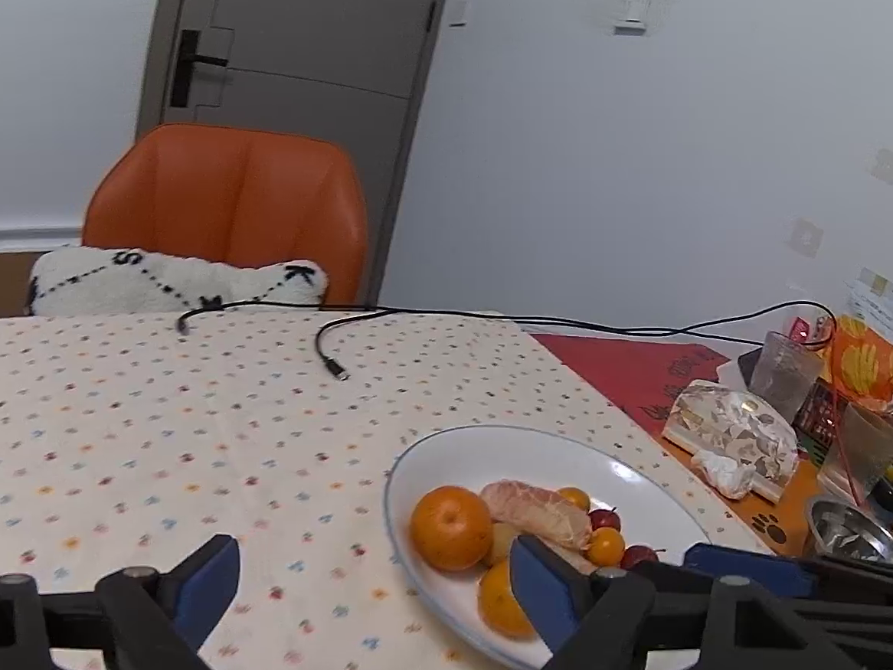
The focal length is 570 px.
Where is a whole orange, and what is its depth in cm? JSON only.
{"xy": [449, 528], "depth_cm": 27.7}
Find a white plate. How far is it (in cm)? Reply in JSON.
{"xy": [461, 455], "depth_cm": 35.5}
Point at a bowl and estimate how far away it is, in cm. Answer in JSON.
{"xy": [844, 532], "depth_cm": 36.2}
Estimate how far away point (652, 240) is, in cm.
100.5
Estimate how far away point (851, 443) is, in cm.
47.3
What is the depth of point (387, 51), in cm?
156.7
